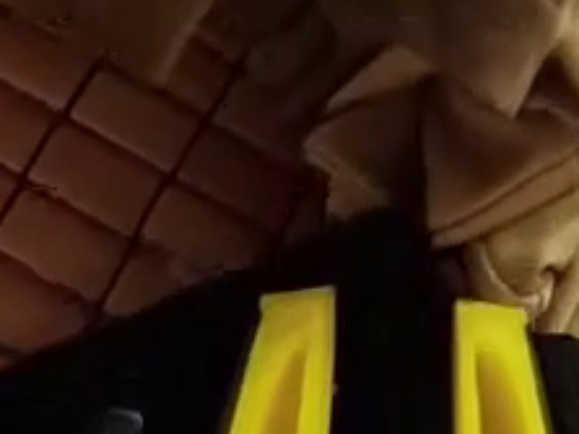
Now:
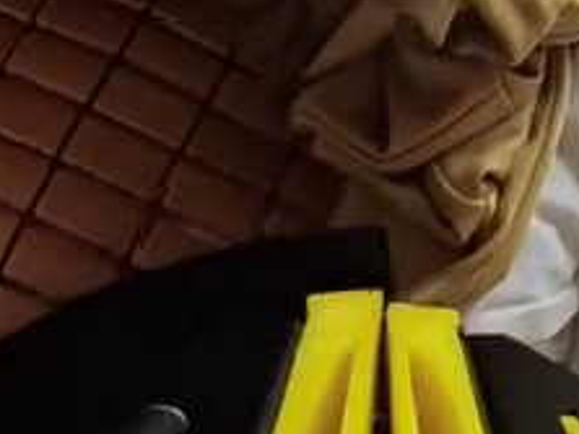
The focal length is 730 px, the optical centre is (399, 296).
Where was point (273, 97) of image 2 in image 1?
[284, 125]
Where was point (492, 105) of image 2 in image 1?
[559, 174]
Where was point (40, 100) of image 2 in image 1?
[9, 101]
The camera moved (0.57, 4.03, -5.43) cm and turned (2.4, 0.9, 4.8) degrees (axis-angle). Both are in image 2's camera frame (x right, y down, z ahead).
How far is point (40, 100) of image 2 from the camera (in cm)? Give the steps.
Match in image 1: (9, 101)
Lens distortion: too large to triangulate
Depth ≈ 31.3 cm
